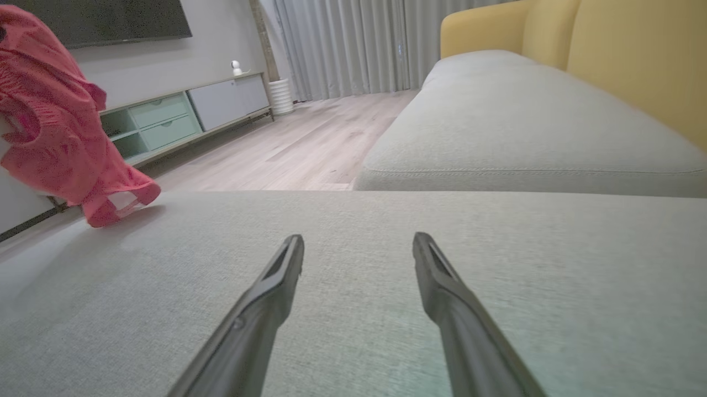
Question: Is pixel (x=164, y=32) less than 1 m away from where the picture was taken?
Answer: No

Question: Quick one: depth of pixel (x=400, y=325) in metres?
Answer: ~0.16 m

Question: Give the depth of pixel (x=142, y=64) relative to the camera. I need it in metres.
Answer: ~2.00 m

Question: What's the spatial distance between pixel (x=142, y=64) and pixel (x=623, y=81) in metres?
Answer: ~2.78 m

